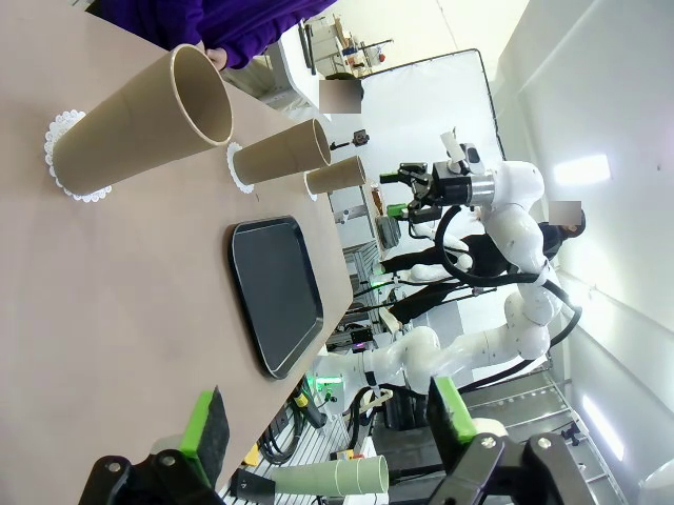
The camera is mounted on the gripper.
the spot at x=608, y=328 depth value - 2.56 m.
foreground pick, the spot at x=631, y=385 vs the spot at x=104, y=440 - The spot at x=104, y=440.
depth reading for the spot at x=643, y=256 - 2.02 m.
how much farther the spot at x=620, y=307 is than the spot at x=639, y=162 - 0.45 m.
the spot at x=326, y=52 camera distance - 3.65 m.
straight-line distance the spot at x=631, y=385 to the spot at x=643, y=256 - 1.03 m.
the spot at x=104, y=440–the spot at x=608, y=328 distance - 3.42 m.
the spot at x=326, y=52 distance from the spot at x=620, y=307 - 3.70 m.
